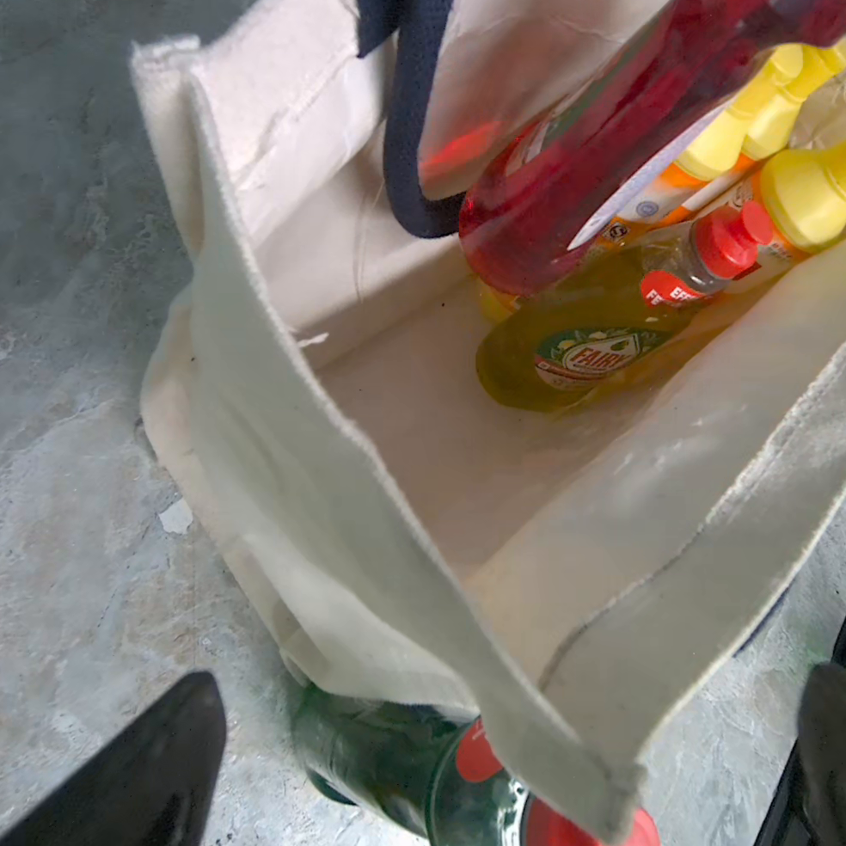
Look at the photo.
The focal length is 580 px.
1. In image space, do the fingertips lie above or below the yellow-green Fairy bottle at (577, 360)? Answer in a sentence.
The fingertips appear below the yellow-green Fairy bottle at (577, 360) in the photo.
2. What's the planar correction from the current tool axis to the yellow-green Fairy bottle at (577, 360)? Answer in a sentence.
Move 1.6 inches right and 2.6 inches down.
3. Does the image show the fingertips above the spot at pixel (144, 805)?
Yes.
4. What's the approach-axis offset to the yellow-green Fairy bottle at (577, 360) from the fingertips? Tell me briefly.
Something like 9.5 inches.
